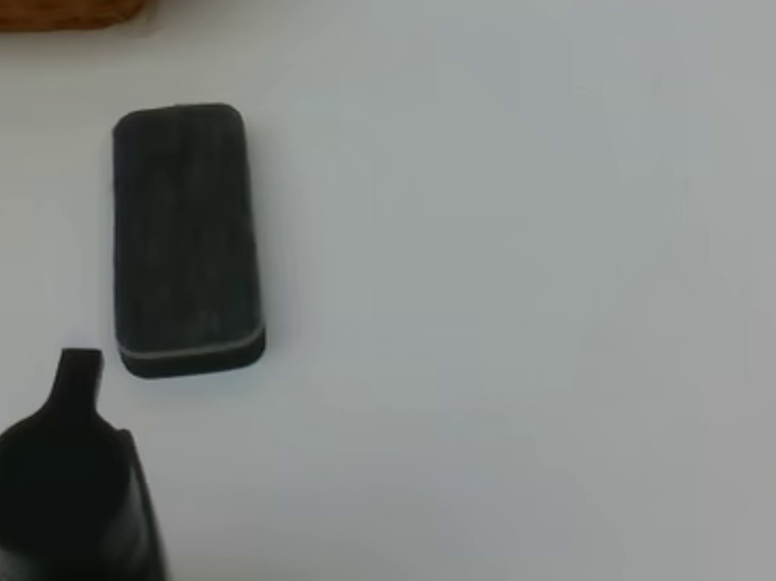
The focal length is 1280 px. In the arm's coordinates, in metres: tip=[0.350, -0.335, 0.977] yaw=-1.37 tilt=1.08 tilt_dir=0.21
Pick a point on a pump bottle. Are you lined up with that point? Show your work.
Pump bottle: at (69, 505)
Going straight down, the gripper lands: below the image
Offset right in the image ≈ -0.052 m
Offset up in the image ≈ 0.055 m
Image right, in the arm's axes = (cos(yaw), sin(yaw)) = (cos(-1.37), sin(-1.37)) = (0.199, -0.980)
Image up, in the arm's axes = (-sin(yaw), cos(yaw)) = (0.980, 0.199)
Move = offset right × image right + offset up × image up = -0.052 × (0.199, -0.980) + 0.055 × (0.980, 0.199) = (0.044, 0.062) m
New position = tip + move = (0.350, -0.335) + (0.044, 0.062) = (0.394, -0.273) m
Length of the move = √(0.044² + 0.062²) = 0.076 m
Lined up (within 0.02 m)? 0.076 ≥ 0.02, so no
